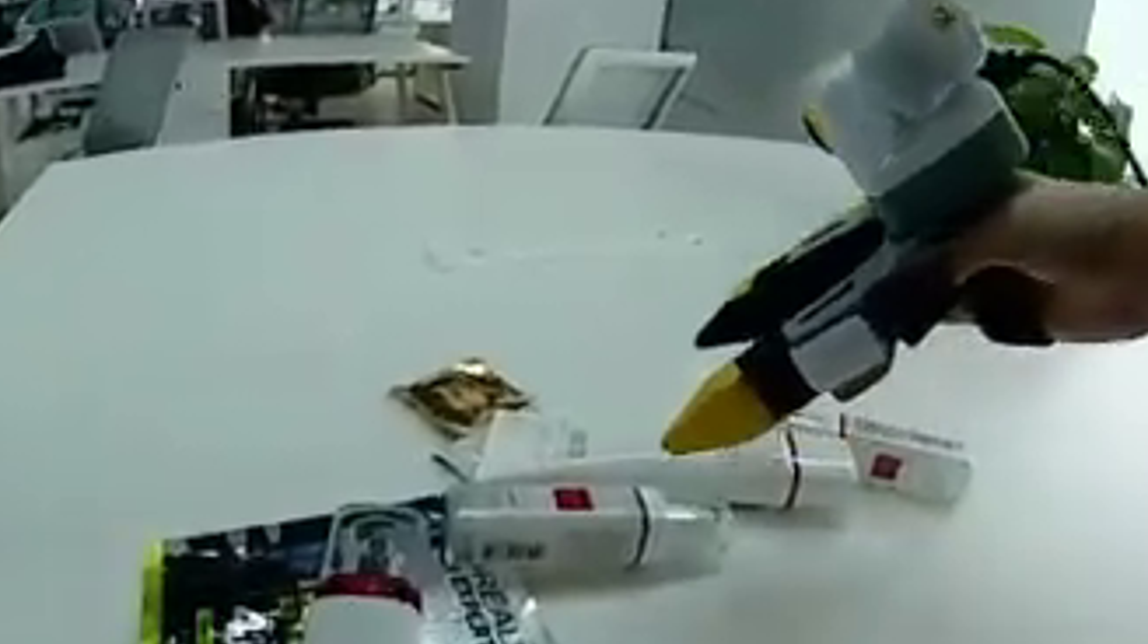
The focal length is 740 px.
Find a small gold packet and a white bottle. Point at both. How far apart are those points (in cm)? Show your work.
Small gold packet: pixel (467, 393), depth ≈ 43.1 cm
White bottle: pixel (537, 526), depth ≈ 29.6 cm
Offset across the image ≈ 7.4 cm
Depth offset = 43.1 - 29.6 = 13.5 cm
Straight-line distance = √(offset across the image² + depth offset²) = √(7.4² + 13.5²) = 15.4 cm
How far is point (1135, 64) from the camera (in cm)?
174.6
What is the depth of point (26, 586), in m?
0.254
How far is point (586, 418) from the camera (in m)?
0.425
